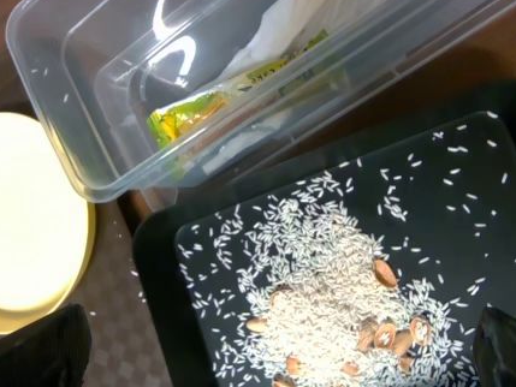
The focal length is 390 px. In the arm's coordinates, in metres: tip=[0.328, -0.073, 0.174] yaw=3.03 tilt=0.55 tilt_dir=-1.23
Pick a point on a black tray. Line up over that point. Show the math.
Black tray: at (511, 99)
Going straight down, the gripper lands at: (344, 263)
Error right in the picture ≈ 0.099 m
Error up in the picture ≈ 0.101 m
Picture right, in the arm's axes = (cos(yaw), sin(yaw)) = (cos(3.03), sin(3.03)) = (-0.994, 0.111)
Picture up, in the arm's axes = (-sin(yaw), cos(yaw)) = (-0.111, -0.994)
Move = error right × picture right + error up × picture up = 0.099 × (-0.994, 0.111) + 0.101 × (-0.111, -0.994) = (-0.110, -0.089) m
Target = tip + move = (0.328, -0.073) + (-0.110, -0.089) = (0.218, -0.162) m
Length of the move = √((-0.110)² + (-0.089)²) = 0.141 m
Lined up before moving (within 0.02 m)? 0.141 ≥ 0.02, so no
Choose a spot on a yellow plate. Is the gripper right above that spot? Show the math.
Yellow plate: at (4, 216)
Going straight down, the gripper lands at: (344, 263)
Error right in the picture ≈ -0.299 m
Error up in the picture ≈ 0.032 m
Picture right, in the arm's axes = (cos(yaw), sin(yaw)) = (cos(3.03), sin(3.03)) = (-0.994, 0.111)
Picture up, in the arm's axes = (-sin(yaw), cos(yaw)) = (-0.111, -0.994)
Move = error right × picture right + error up × picture up = -0.299 × (-0.994, 0.111) + 0.032 × (-0.111, -0.994) = (0.294, -0.065) m
Target = tip + move = (0.328, -0.073) + (0.294, -0.065) = (0.622, -0.138) m
Length of the move = √(0.294² + (-0.065)²) = 0.301 m
Lined up (within 0.02 m)? 0.301 ≥ 0.02, so no
